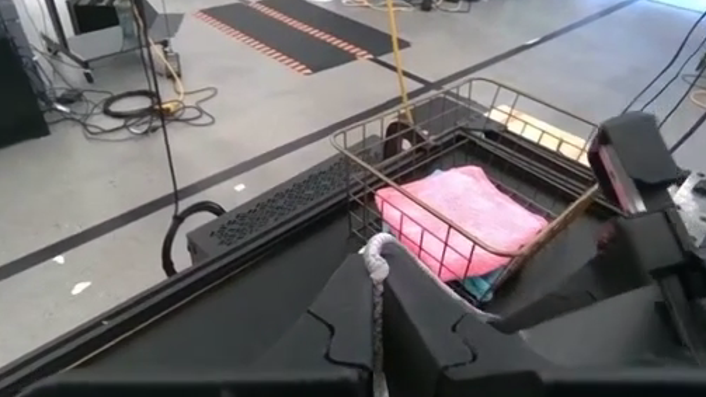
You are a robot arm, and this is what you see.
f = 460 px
Of the surface at 688,13 and the surface at 424,83, which is a longer way from the camera?
The surface at 688,13.
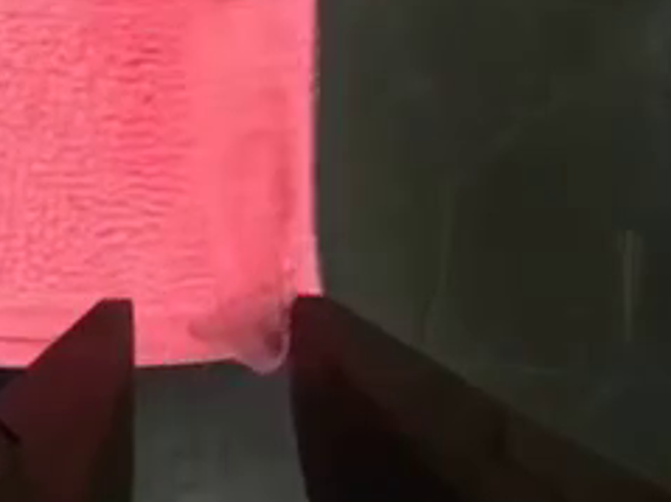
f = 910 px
Of the surface at 21,452 and the surface at 397,82, which is a longer way from the camera?
The surface at 397,82.
